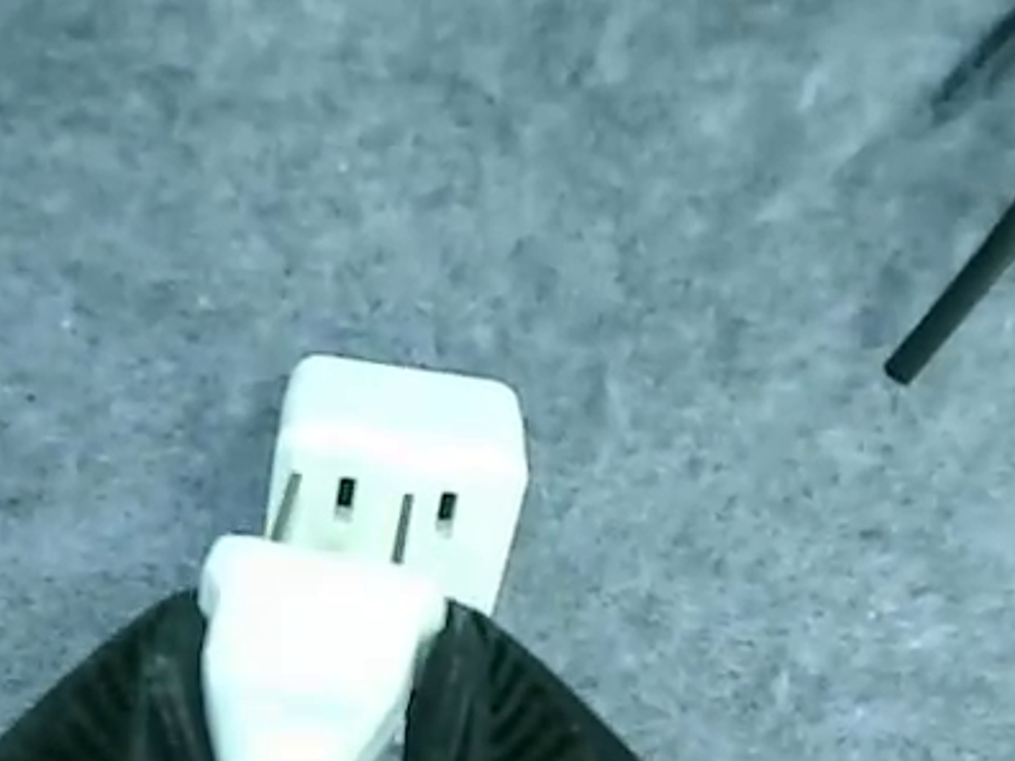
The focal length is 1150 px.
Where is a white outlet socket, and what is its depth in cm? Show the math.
Location: (403, 462)
Edges: (277, 442), (520, 504)
Size in the image = √((520 - 277)² + (504 - 442)²) = 251 px
Actual size ≈ 2.9 cm
Depth = focal length · actual size / size in the image = 1150 · 2.9 / 251 = 13.3 cm
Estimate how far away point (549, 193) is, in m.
0.142
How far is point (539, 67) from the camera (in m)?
0.136
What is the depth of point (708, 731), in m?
0.173
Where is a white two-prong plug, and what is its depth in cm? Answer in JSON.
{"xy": [308, 677], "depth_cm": 11.6}
